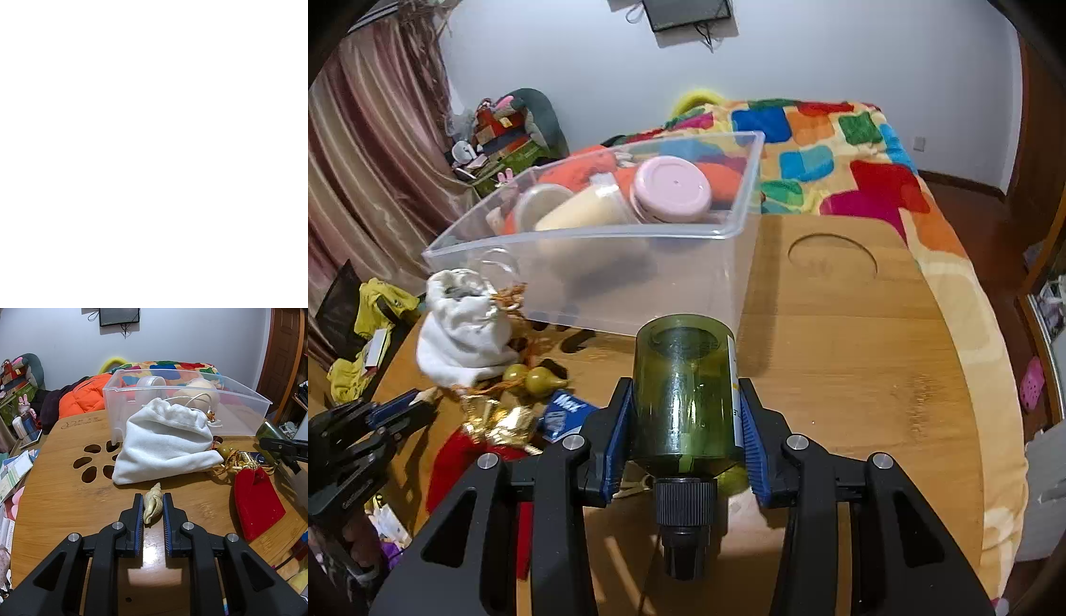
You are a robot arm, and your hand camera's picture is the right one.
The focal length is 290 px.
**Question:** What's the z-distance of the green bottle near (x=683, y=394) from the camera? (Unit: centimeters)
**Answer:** around 9 centimeters

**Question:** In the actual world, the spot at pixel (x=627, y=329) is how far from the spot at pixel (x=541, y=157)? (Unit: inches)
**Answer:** around 52 inches

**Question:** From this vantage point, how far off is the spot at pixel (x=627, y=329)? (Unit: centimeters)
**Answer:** around 16 centimeters

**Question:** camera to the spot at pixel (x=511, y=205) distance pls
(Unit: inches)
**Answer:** around 10 inches

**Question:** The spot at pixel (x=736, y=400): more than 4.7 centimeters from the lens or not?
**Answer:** yes

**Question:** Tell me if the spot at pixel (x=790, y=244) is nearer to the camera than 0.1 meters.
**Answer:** no

